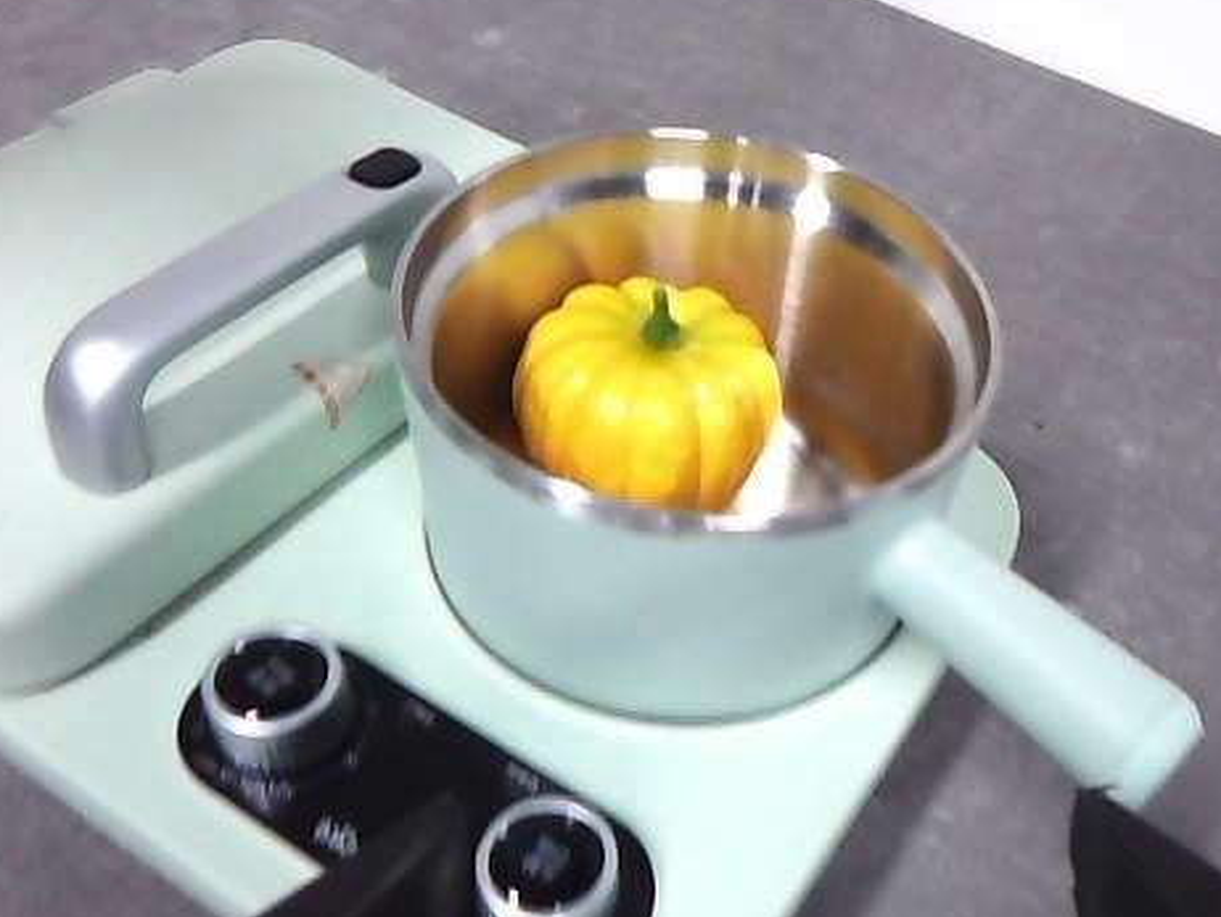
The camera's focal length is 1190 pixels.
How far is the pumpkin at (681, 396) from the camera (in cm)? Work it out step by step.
Real span: about 7.9 cm
Edges: (517, 370), (780, 413)
Span in pixels = sqrt((780 - 517)^2 + (413 - 370)^2) = 266 px
Depth = focal length * real span / span in pixels = 1190 * 7.9 / 266 = 35.3 cm
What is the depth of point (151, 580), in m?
0.317
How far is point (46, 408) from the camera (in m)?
0.298
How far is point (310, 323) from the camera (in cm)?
35.3
